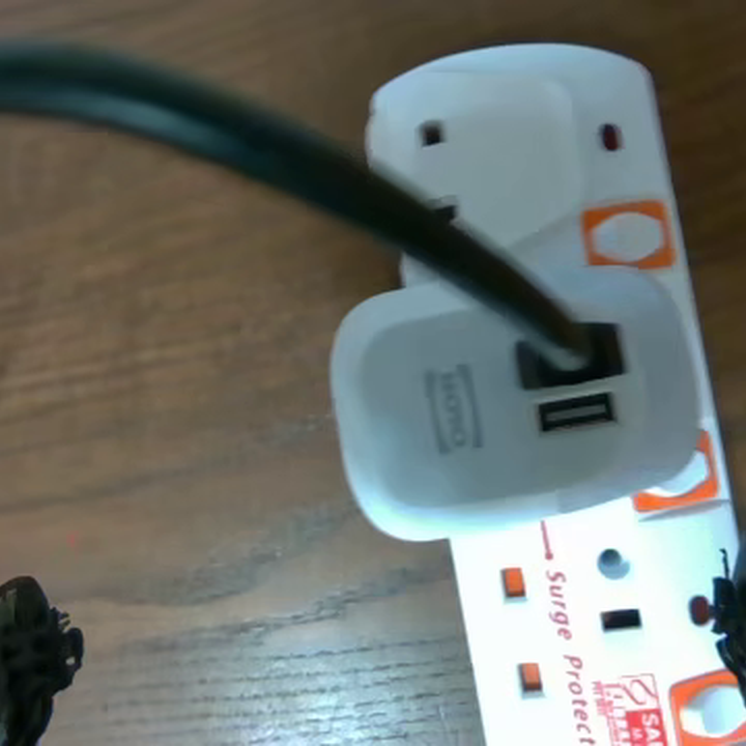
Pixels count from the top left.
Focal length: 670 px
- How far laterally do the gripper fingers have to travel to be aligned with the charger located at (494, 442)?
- 2.3 centimeters right.
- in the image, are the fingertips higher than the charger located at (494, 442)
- No.
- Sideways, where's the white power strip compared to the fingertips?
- 3.3 centimeters right.
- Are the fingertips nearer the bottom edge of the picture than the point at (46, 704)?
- No.
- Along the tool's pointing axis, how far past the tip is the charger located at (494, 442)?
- 3.6 centimeters.
